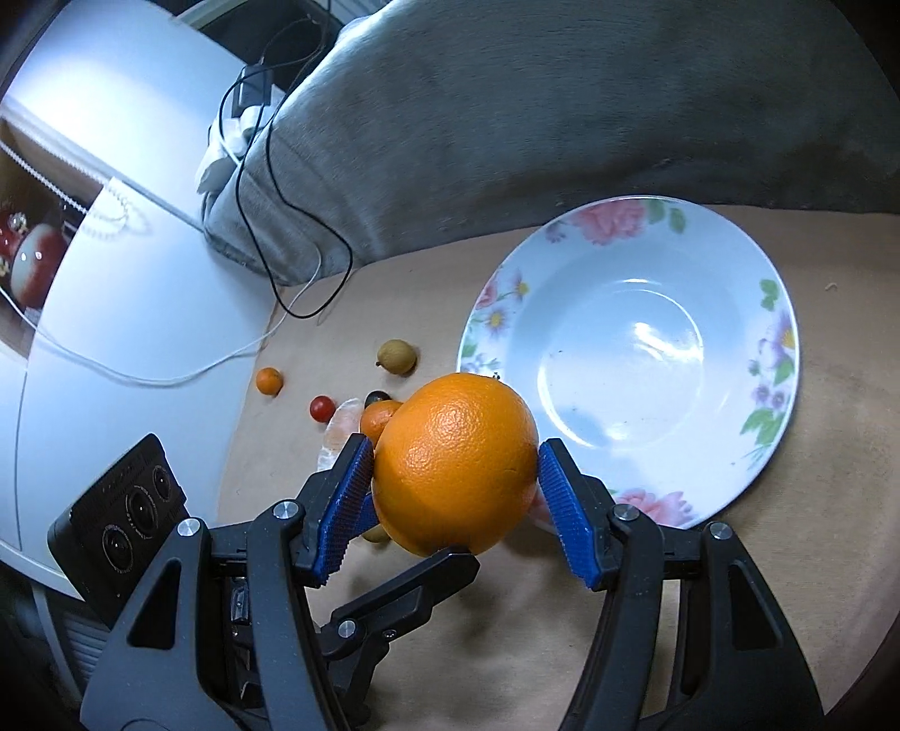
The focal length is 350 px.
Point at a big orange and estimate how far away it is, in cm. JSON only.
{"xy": [457, 452], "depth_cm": 10.3}
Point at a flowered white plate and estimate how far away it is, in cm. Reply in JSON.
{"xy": [642, 326], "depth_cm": 16.3}
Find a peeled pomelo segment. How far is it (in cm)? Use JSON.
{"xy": [345, 422], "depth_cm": 27.3}
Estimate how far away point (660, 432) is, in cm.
13.9
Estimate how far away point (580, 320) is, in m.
0.19
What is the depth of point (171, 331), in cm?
38.3
